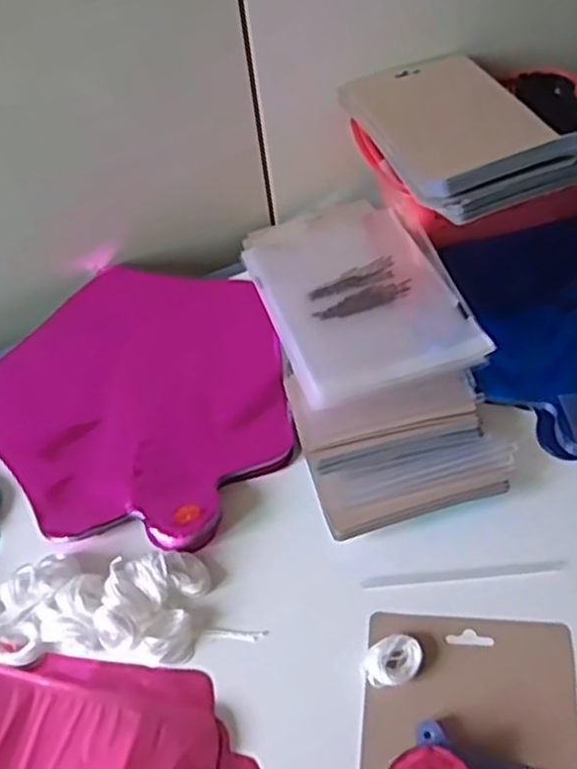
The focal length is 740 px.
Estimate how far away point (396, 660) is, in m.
0.400
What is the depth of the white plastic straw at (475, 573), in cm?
44.3
